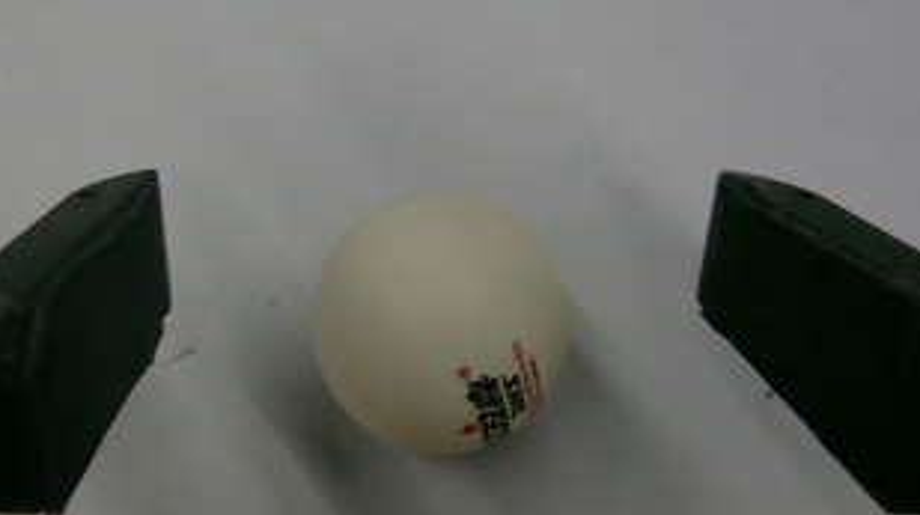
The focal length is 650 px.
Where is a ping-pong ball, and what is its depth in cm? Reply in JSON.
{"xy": [439, 293], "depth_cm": 8.8}
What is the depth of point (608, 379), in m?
0.12
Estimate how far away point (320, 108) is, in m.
0.14
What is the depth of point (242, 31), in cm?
15.1
